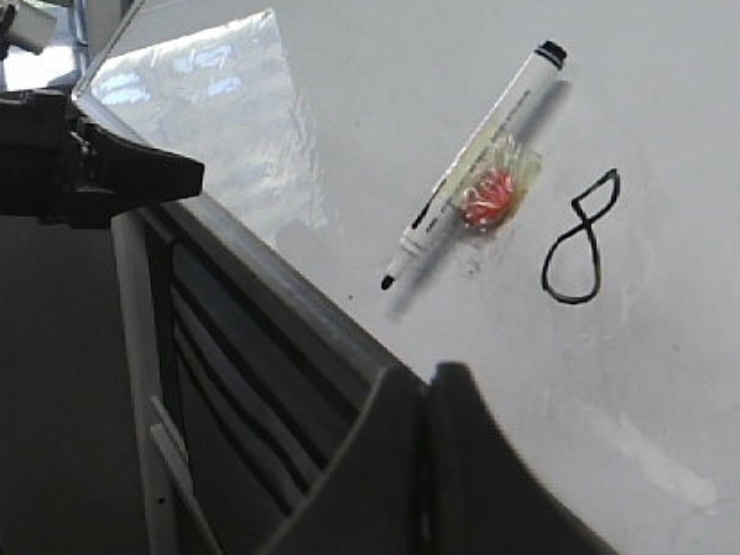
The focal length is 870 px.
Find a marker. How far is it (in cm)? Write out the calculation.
Location: (531, 85)
Endpoints: (382, 289), (558, 47)
Span in pixels = √((558 - 382)² + (289 - 47)²) = 299 px
Physical span ≈ 14.6 cm
Distance from the camera = focal length × physical span / span in pixels = 870 × 14.6 / 299 = 42.5 cm
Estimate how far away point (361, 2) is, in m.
0.592
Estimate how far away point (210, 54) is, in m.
0.743
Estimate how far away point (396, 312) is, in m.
0.426
